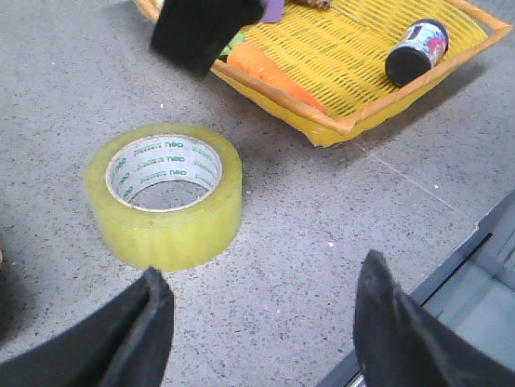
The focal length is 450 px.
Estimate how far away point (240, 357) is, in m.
0.286
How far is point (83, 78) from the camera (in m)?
0.486
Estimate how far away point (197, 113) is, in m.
0.455
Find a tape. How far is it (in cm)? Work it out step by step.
Location: (172, 239)
Edge pixels: (88, 197), (241, 197)
Apparent size = 241 − 88 = 153 px
Physical size ≈ 10.3 cm
Depth = focal length × physical size / apparent size = 450 × 10.3 / 153 = 30.3 cm
